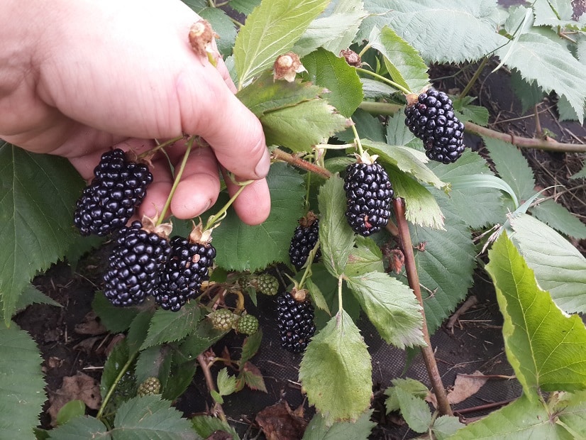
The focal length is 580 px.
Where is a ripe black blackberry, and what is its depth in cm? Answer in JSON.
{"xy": [135, 265], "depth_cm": 19.7}
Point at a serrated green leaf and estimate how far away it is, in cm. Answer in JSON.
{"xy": [443, 263], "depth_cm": 30.0}
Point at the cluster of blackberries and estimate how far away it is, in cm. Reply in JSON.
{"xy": [139, 243], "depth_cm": 20.1}
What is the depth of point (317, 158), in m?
0.248
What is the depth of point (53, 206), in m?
0.253
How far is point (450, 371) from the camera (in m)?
0.346
